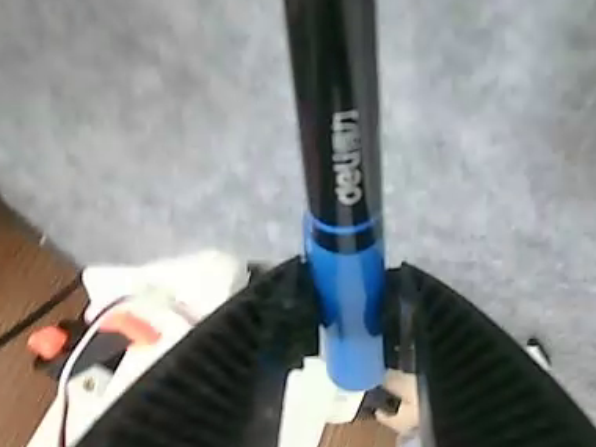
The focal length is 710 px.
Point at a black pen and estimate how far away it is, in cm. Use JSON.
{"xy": [325, 60], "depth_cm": 9.5}
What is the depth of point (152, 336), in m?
0.24
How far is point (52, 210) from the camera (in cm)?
22.6
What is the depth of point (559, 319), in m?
0.19
